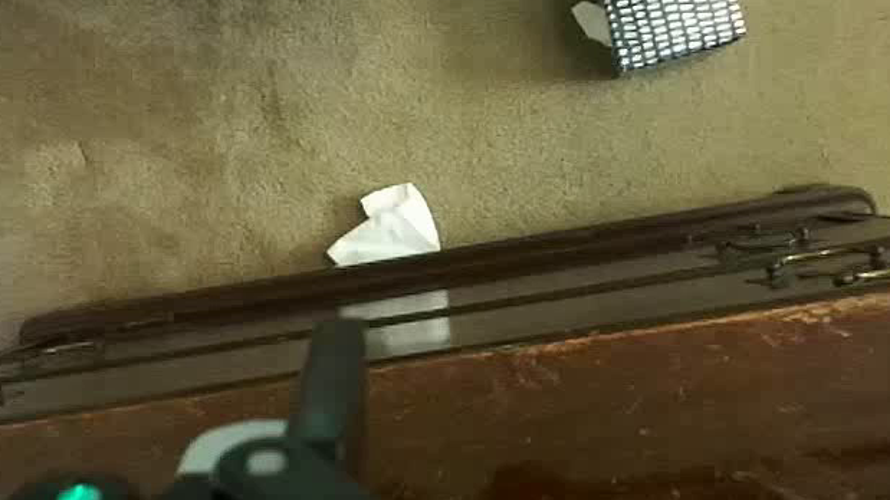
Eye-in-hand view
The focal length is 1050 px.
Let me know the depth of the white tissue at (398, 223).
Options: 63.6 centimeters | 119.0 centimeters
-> 119.0 centimeters
